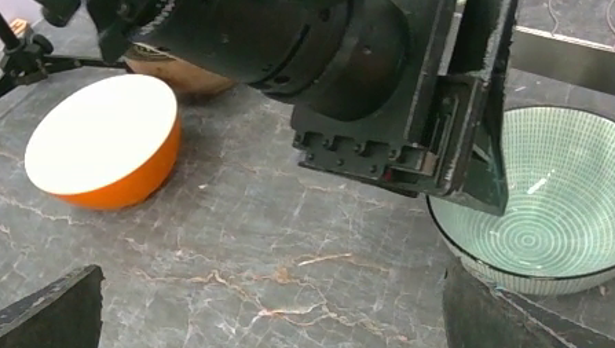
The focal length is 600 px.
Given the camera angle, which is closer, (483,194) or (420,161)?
(420,161)

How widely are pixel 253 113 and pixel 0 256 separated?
225 millimetres

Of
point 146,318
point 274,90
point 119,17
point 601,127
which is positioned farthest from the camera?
point 146,318

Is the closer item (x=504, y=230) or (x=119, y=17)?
(x=119, y=17)

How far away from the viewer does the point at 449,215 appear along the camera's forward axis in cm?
32.3

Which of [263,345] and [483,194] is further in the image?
[263,345]

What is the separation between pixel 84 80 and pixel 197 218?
0.237 metres

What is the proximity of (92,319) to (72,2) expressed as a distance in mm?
98

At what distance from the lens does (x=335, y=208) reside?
397 mm

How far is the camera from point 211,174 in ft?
1.461

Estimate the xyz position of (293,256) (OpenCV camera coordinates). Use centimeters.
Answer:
(-0.9, 5.3, 37.9)

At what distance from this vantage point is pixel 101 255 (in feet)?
1.367

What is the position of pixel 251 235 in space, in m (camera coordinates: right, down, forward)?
(-0.038, 0.042, 0.398)

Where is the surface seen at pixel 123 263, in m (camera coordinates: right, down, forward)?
(-0.129, 0.063, 0.407)

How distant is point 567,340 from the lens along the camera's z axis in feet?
0.309

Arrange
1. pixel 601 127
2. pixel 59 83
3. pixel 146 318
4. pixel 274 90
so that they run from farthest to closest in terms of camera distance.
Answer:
pixel 59 83 → pixel 146 318 → pixel 601 127 → pixel 274 90

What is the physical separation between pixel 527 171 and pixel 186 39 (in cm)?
22.6

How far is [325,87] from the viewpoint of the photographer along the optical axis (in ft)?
0.755

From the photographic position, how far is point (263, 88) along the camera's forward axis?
227 millimetres

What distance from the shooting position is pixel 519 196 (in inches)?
13.58

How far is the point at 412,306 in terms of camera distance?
337 mm

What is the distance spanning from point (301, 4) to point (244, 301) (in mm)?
227

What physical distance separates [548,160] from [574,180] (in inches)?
0.70
